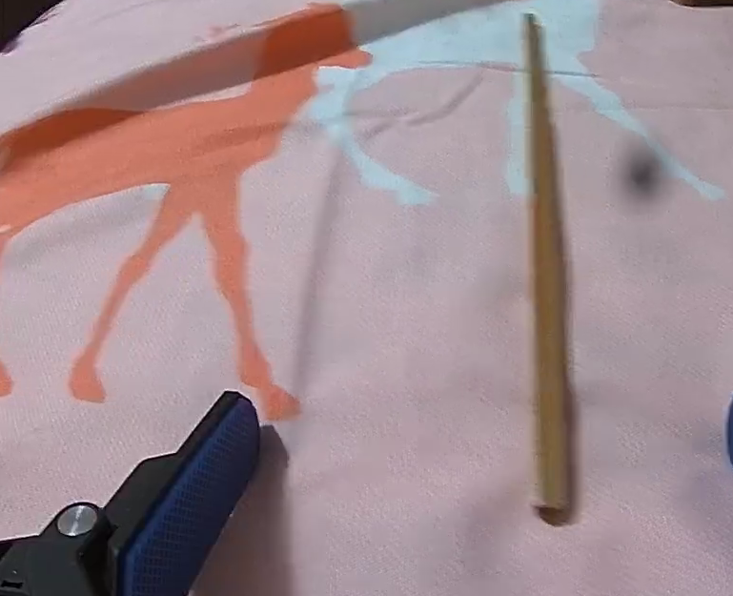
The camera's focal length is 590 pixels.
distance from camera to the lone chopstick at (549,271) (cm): 13.7
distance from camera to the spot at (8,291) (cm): 16.4
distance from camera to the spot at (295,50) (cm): 22.3
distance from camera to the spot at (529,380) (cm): 12.0
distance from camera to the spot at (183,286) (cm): 15.5
